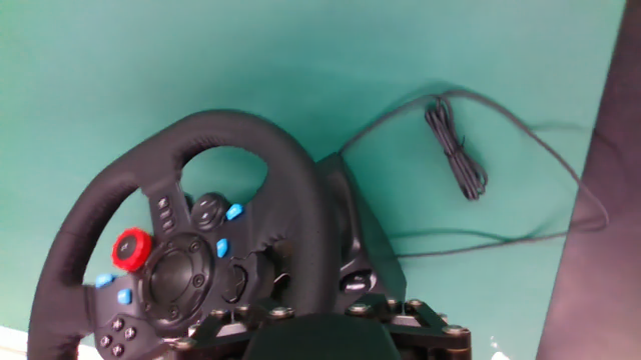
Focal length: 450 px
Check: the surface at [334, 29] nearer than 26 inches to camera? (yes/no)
Yes.
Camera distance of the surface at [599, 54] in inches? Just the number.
15.7
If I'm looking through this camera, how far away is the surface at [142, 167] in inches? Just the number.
15.4
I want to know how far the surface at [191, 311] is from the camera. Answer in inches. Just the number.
12.7
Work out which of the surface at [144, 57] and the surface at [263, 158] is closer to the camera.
surface at [263, 158]
